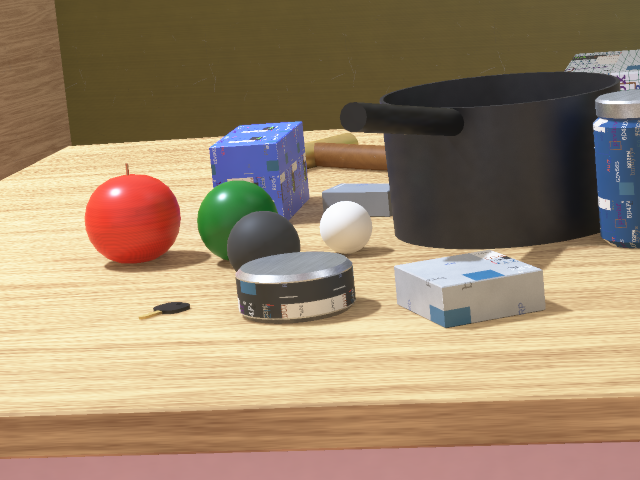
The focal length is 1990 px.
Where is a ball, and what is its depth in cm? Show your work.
Location: (346, 227)
Edge pixels: (320, 227), (371, 227)
Apparent size = 371 - 320 = 51 px
Real size ≈ 4.1 cm
Depth = focal length * real size / apparent size = 1990 * 4.1 / 51 = 160.0 cm
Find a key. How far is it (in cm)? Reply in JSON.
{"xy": [167, 309], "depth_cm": 147.3}
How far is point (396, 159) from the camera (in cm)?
163.2
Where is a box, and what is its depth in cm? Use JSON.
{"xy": [265, 162], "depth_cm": 176.1}
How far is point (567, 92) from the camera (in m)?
1.73
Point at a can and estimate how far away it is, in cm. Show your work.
Location: (295, 287)
Edge pixels: (237, 293), (353, 281)
Apparent size = sqrt((353 - 237)^2 + (293 - 281)^2) = 117 px
Real size ≈ 8.4 cm
Depth = focal length * real size / apparent size = 1990 * 8.4 / 117 = 142.9 cm
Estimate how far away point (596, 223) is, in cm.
160.7
